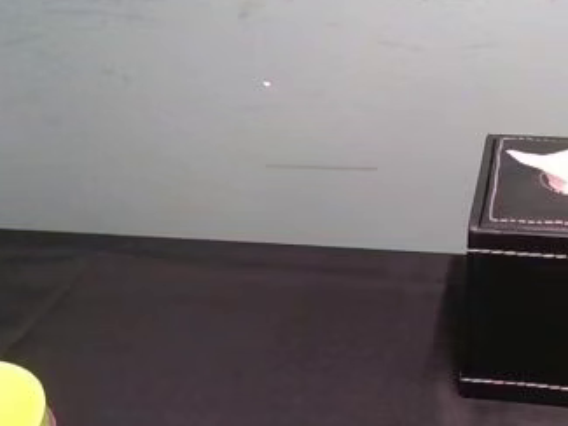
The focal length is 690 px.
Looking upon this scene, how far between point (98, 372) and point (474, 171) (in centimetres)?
46.1

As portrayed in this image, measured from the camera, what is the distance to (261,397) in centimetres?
35.2

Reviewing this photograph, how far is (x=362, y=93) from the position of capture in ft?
2.342

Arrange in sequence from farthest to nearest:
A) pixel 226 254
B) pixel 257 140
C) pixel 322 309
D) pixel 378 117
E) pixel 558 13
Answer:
pixel 257 140
pixel 378 117
pixel 558 13
pixel 226 254
pixel 322 309

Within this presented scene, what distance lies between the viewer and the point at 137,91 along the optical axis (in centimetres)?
79.4

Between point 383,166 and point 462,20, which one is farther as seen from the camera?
point 383,166

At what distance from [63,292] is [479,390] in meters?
0.281

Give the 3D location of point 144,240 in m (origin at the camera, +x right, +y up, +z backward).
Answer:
(-0.101, -0.021, -0.528)

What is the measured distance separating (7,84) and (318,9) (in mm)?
375

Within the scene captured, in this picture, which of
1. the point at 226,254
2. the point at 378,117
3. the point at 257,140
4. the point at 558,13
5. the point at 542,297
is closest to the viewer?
the point at 542,297

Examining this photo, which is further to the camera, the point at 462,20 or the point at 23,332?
the point at 462,20

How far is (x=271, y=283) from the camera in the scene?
454 mm

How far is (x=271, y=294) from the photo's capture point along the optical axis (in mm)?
443

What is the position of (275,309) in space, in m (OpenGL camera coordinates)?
(-0.005, -0.060, -0.426)

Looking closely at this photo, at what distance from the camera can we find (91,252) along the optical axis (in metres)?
0.519

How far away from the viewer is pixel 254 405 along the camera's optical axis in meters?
0.347

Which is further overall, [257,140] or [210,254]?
[257,140]

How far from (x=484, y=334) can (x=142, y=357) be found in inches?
7.61

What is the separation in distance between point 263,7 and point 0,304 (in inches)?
15.47

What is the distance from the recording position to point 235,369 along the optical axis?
0.376 metres

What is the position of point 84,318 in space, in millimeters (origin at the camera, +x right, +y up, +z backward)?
(-121, -66, -438)

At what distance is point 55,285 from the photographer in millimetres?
479

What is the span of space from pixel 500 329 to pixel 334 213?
18.76 inches
